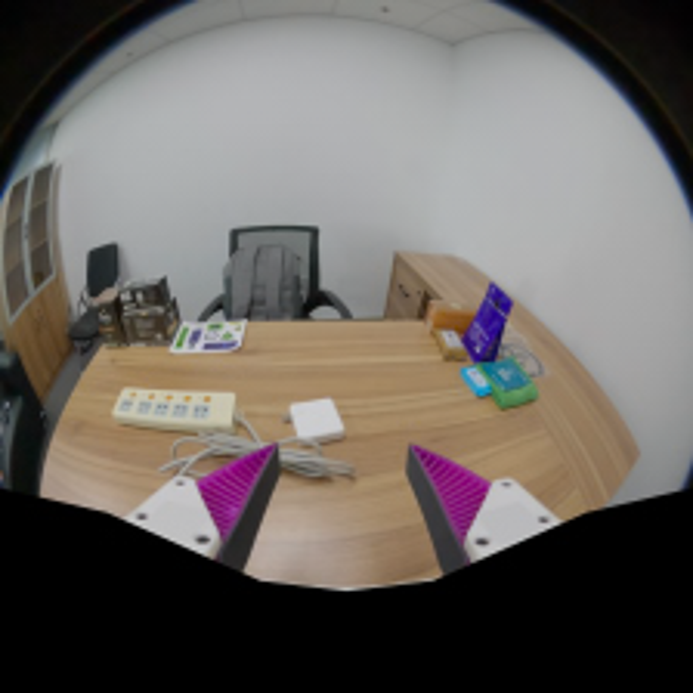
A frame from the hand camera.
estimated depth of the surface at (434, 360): 0.64 meters
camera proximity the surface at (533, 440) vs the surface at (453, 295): the surface at (533, 440)
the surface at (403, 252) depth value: 1.42 meters
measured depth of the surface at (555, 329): 0.89 meters
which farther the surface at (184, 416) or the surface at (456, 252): the surface at (456, 252)
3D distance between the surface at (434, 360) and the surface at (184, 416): 0.56 meters
